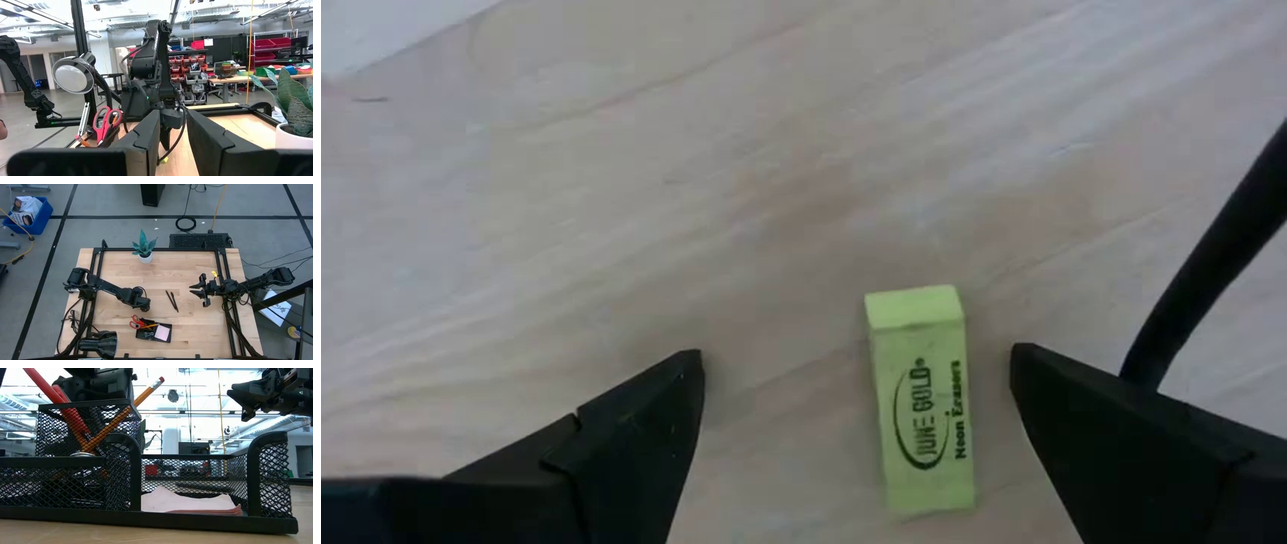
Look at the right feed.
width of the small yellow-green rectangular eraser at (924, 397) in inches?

Best guess: 0.7 inches.

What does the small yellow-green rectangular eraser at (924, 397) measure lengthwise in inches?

2.0 inches or so.

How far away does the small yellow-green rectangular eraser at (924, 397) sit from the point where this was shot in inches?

4.1 inches from the camera.

